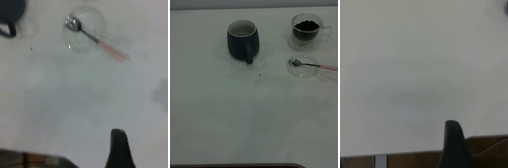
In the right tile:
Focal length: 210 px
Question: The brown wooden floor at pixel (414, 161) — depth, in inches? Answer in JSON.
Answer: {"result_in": 49.3}

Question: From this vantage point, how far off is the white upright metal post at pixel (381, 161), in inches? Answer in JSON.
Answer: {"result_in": 50.2}

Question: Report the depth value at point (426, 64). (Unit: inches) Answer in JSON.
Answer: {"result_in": 21.0}

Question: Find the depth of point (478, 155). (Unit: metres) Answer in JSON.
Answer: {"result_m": 1.253}

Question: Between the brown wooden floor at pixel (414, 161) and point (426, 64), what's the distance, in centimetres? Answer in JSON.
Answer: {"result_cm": 87.9}

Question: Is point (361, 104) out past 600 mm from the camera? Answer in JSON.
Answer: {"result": false}

